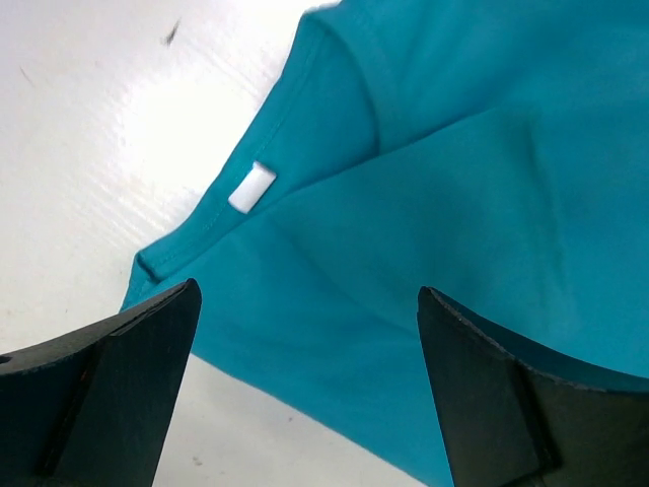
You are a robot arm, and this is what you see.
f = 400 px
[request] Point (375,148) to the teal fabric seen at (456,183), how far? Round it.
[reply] Approx. 2 inches
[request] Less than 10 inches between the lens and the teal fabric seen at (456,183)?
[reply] Yes
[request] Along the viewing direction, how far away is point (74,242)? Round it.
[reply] Approx. 9 inches
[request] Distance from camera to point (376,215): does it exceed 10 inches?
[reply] No
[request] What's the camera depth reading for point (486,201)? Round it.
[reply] Approx. 8 inches
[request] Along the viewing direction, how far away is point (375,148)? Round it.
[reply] Approx. 8 inches
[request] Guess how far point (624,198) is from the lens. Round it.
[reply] Approx. 8 inches
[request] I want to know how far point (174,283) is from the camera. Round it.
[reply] Approx. 9 inches
